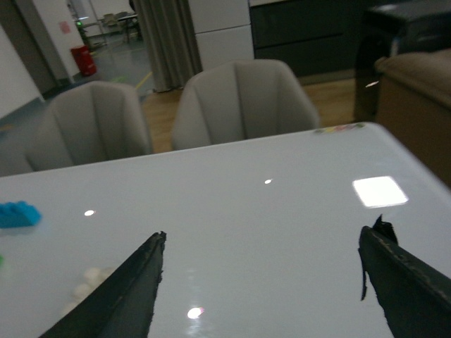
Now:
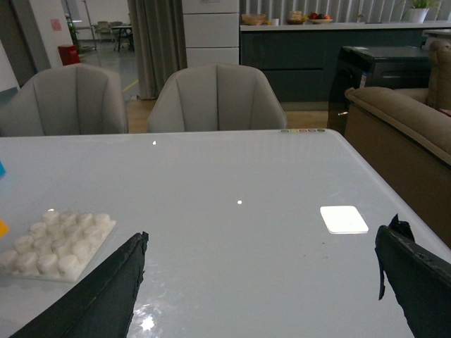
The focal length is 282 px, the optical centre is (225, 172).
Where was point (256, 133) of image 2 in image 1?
[287, 137]
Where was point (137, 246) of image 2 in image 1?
on the gripper
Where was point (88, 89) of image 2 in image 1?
[107, 109]
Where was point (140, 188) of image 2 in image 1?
[176, 223]
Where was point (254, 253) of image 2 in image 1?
[308, 301]
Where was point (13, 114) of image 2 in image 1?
[40, 143]
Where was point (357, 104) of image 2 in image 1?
[391, 76]
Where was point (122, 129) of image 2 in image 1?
[147, 146]
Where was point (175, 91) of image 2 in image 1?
[195, 99]
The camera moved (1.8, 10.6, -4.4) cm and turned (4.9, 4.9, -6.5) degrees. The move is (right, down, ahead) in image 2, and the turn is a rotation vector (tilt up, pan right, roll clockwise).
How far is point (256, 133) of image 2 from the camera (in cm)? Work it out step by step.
Same point in image 1: (287, 137)
Lens distortion: small
Without the rotation = (287, 137) rotated by (-4.9, -4.9, 6.5) degrees = (264, 167)
Shift in y = 167 − 133 = 34 px
Pixels from centre = 167 − 172 = -5 px
Depth = (focal length × move down − pixels from centre × move ahead) / shift = (282 × 10.6 − (-5) × (-4.4)) / 34 = (2989.2 − 22) / 34 = 2967.2 / 34 = 87.3 cm
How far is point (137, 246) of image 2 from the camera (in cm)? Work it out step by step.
Same point in image 1: it moves with the camera, so can't triangulate
Depth ≈ 9.2 cm
